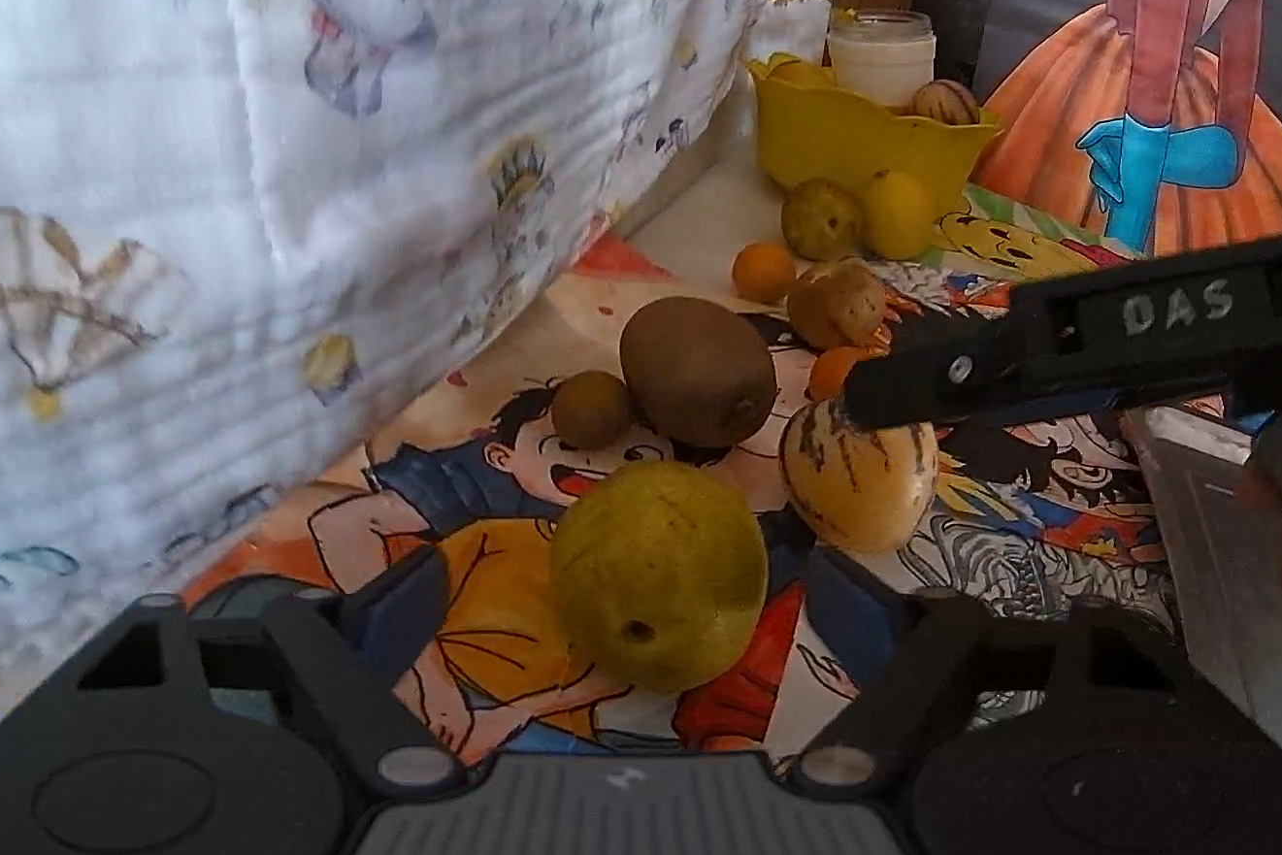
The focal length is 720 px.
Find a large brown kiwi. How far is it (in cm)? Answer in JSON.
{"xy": [699, 372], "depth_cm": 23.7}
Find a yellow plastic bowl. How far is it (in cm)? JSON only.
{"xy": [812, 127], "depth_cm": 47.0}
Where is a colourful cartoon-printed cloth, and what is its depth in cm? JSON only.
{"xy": [262, 44], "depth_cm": 10.1}
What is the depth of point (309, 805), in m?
0.051
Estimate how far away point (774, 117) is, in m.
0.493
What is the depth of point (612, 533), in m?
0.153
